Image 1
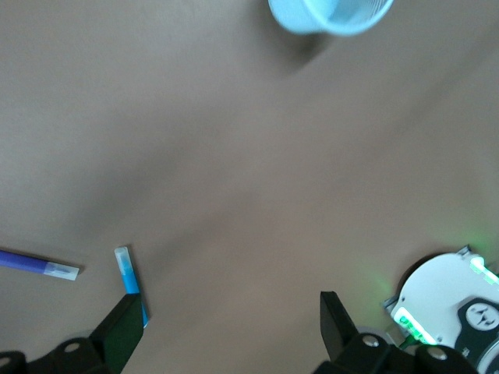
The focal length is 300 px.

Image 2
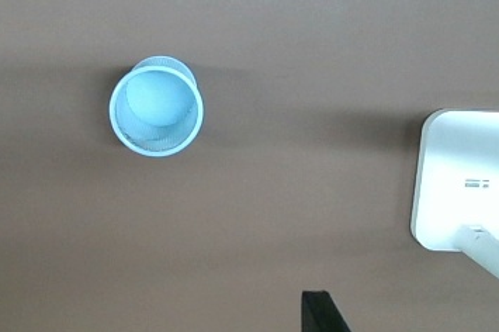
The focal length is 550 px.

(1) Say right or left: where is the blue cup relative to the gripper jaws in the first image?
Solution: Right.
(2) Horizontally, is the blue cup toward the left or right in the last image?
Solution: Left.
